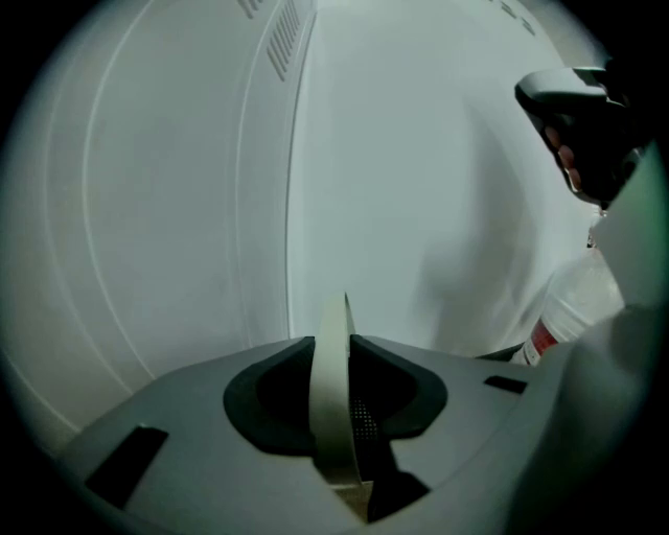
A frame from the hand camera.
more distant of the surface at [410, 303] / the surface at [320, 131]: The surface at [410, 303]
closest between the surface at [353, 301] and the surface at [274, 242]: The surface at [274, 242]
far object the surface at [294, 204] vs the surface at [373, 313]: The surface at [373, 313]
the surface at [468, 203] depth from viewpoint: 177 mm
